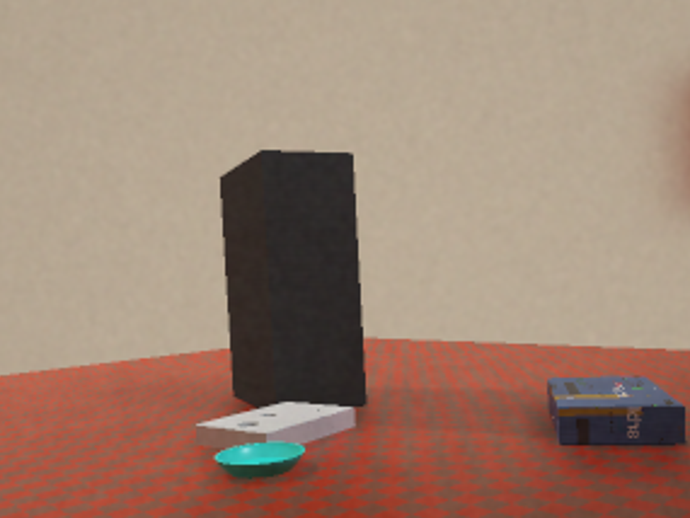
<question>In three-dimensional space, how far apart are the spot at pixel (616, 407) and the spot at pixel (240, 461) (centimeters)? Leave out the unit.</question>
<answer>21.9</answer>
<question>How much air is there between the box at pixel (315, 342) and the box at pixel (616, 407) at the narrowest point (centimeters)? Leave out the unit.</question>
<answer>14.6</answer>
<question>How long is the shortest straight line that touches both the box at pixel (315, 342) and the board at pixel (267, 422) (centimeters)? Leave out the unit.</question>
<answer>1.0</answer>
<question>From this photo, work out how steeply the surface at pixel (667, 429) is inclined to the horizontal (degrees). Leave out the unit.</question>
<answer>90</answer>
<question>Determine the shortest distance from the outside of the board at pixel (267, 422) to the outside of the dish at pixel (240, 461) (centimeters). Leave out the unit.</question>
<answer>0.7</answer>
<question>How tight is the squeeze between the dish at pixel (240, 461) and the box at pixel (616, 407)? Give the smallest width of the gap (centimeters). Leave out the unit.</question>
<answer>14.8</answer>
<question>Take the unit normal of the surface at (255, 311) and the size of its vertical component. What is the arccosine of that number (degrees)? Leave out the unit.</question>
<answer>90</answer>
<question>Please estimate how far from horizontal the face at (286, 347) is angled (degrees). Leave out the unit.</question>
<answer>89</answer>
